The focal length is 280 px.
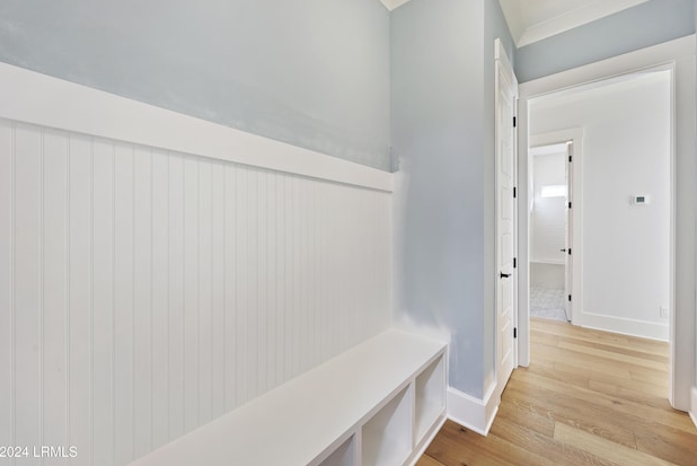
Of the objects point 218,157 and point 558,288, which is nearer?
point 218,157

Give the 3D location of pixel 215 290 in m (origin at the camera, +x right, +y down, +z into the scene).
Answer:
(-0.49, 0.21, 1.06)

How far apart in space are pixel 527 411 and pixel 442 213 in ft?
4.34

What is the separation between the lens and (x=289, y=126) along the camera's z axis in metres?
1.31

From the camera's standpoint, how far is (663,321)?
2778 millimetres

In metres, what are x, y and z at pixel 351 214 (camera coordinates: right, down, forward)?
(0.02, -0.11, 1.65)

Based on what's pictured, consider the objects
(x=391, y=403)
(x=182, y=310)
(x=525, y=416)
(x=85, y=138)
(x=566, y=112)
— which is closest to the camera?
(x=85, y=138)

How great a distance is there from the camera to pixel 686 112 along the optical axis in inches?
66.5

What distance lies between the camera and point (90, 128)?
77cm

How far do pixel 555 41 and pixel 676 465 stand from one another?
267 cm

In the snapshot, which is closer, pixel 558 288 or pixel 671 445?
pixel 671 445

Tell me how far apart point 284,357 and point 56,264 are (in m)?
0.88

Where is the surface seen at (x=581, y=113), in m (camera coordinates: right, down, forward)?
(2.66, -1.36, 3.22)

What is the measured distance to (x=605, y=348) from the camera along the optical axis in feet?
8.58

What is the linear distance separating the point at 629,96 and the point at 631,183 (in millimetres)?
911

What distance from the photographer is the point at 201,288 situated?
1015 mm

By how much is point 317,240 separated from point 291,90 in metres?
0.73

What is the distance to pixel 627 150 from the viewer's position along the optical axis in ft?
9.81

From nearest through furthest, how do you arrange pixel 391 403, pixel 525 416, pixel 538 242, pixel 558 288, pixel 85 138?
1. pixel 85 138
2. pixel 391 403
3. pixel 525 416
4. pixel 558 288
5. pixel 538 242

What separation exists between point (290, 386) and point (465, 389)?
1026mm

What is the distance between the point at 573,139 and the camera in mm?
3261

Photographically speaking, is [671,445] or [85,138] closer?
[85,138]

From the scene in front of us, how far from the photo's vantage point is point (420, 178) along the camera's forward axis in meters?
1.80
